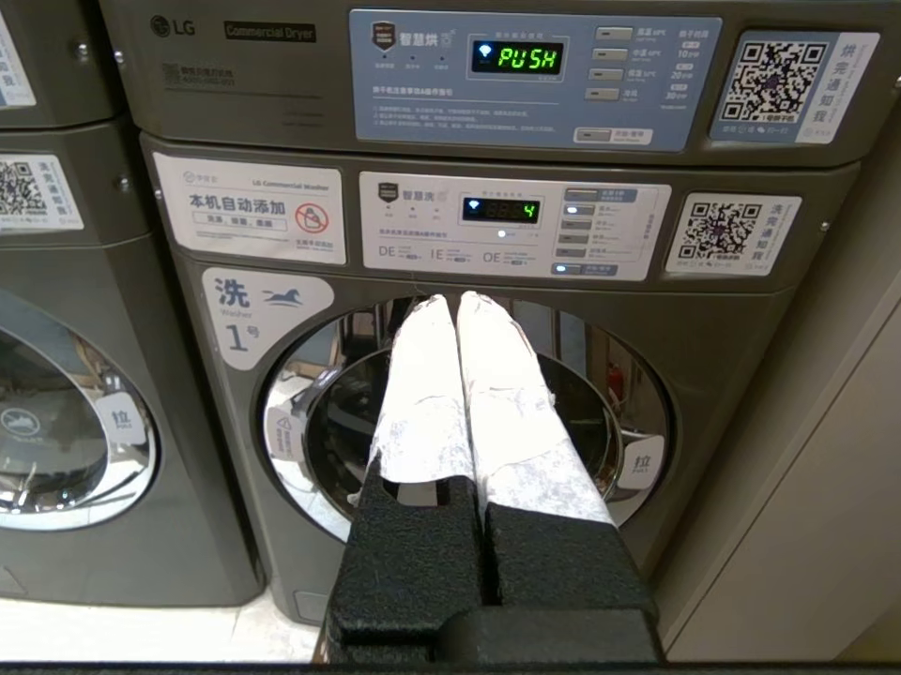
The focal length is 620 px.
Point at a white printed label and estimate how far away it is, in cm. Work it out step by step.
Pixel: (249, 209)
Edge pixels: (166, 201), (342, 217)
Size in pixels = sqrt((342 - 166)^2 + (217 - 201)^2) = 177 px
Real size: about 18.3 cm
Depth = focal length * real size / size in pixels = 620 * 18.3 / 177 = 64.1 cm
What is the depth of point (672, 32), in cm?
45.8
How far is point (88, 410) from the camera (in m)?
0.86
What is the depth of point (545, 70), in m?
0.48
